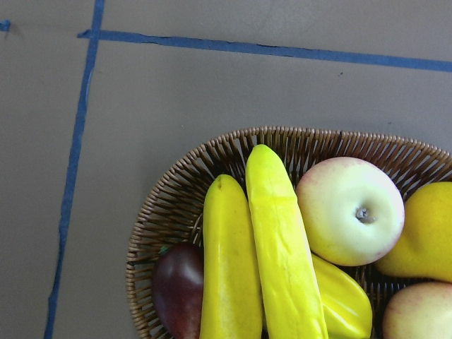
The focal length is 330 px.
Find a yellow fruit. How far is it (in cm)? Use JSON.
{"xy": [421, 254], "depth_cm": 23.3}
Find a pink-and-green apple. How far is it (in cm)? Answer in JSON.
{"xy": [350, 203], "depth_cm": 22.1}
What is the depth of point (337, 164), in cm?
23.8
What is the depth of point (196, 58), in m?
0.32
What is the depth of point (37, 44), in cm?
32.3
